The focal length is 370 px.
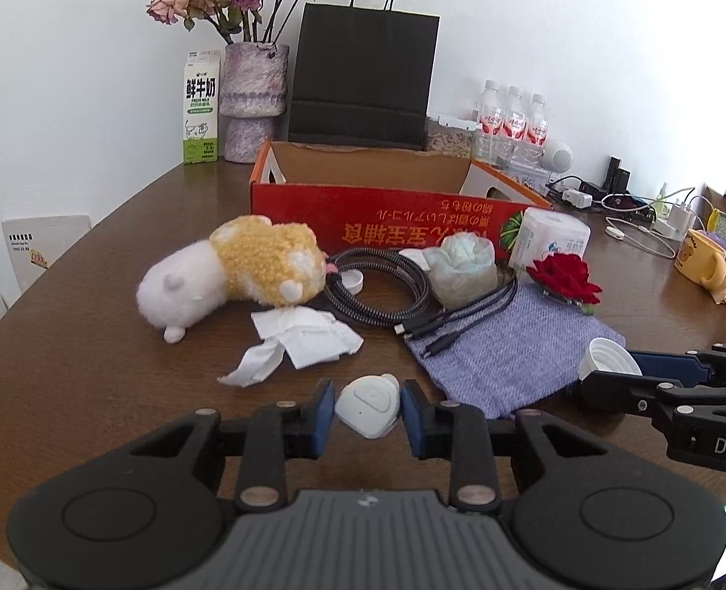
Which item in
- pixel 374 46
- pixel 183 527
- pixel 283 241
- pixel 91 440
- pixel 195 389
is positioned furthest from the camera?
pixel 374 46

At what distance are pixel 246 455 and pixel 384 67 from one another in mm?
687

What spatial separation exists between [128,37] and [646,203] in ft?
4.574

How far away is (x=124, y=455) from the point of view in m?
0.064

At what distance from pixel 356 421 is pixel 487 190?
47.4cm

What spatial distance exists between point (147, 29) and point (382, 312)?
847 mm

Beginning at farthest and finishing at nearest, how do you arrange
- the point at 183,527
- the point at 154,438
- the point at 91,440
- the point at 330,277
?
the point at 330,277 → the point at 91,440 → the point at 154,438 → the point at 183,527

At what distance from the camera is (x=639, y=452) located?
0.181 m

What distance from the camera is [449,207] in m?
0.352

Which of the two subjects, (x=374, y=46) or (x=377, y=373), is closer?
(x=377, y=373)

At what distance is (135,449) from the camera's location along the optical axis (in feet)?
0.229

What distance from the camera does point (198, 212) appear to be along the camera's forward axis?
0.432 metres

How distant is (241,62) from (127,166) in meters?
0.416

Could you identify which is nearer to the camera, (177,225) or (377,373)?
(377,373)

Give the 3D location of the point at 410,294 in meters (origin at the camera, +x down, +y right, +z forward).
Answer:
(-0.001, 0.040, 0.313)

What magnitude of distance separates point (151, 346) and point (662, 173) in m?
1.278

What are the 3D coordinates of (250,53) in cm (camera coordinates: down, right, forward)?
(-43.2, -20.4, 53.9)

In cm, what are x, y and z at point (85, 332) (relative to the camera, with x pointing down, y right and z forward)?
(2.8, -21.2, 22.4)

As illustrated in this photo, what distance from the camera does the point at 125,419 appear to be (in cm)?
17.1

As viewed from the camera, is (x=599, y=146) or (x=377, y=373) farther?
(x=599, y=146)

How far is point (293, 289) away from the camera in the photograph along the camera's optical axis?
0.224 meters

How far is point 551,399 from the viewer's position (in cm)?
21.9

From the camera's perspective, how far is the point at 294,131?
0.640m
